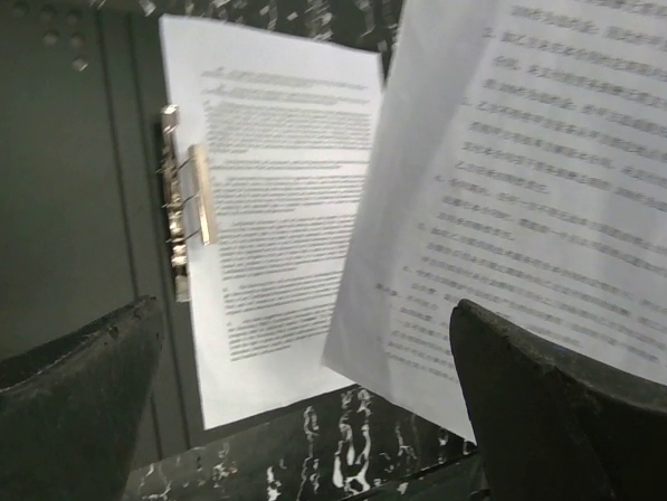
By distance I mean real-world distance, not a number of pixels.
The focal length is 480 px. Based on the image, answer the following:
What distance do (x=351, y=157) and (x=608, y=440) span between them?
1.234 feet

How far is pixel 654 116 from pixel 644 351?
103mm

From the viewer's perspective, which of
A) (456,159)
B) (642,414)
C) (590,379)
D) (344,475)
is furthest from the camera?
(344,475)

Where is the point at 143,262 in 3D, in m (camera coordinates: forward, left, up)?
(0.320, 0.128, -0.008)

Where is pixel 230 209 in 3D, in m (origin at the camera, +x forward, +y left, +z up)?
(0.359, 0.077, 0.030)

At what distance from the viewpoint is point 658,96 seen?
17.0 cm

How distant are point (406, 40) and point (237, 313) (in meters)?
0.235

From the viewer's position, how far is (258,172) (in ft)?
1.231

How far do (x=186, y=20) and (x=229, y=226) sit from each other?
0.502ft

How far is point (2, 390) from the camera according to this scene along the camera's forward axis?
0.245 ft

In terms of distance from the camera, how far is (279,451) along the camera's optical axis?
0.377 metres

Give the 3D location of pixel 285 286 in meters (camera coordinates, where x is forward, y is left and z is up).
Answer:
(0.385, 0.039, -0.029)

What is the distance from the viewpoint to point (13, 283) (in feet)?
0.901

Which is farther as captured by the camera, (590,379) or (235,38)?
(235,38)

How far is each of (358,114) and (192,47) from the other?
0.516 feet

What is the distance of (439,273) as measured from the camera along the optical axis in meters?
0.234

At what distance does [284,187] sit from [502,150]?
221mm

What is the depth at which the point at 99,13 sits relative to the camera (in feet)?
1.020

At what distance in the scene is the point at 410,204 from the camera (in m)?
0.222

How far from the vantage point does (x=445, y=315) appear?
0.245 meters

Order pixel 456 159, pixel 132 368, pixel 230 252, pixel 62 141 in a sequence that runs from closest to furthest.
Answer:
pixel 132 368
pixel 456 159
pixel 62 141
pixel 230 252

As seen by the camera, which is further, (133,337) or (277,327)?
(277,327)

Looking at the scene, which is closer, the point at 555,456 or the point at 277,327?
the point at 555,456
